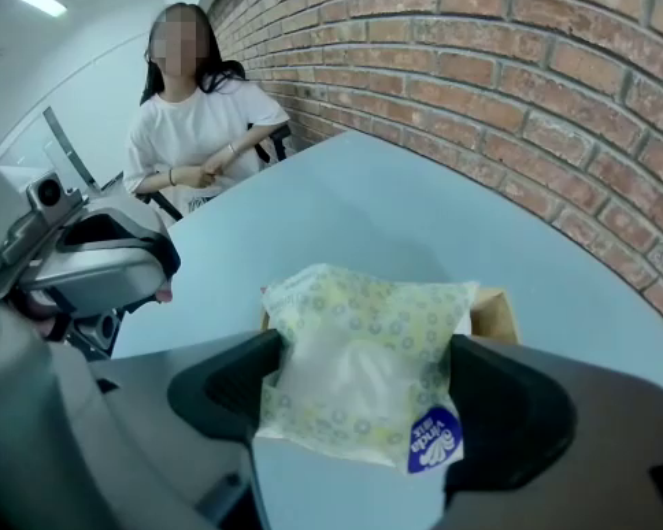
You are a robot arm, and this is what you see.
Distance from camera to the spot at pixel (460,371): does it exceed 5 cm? Yes
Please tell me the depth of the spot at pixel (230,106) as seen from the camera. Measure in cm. Roughly 55.5 cm
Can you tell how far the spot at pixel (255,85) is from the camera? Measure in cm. Roughly 57.0 cm
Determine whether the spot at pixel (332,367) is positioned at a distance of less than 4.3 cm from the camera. No
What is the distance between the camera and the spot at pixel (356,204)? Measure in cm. Roughly 36.3 cm
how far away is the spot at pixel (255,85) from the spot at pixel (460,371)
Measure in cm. Roughly 90.7 cm
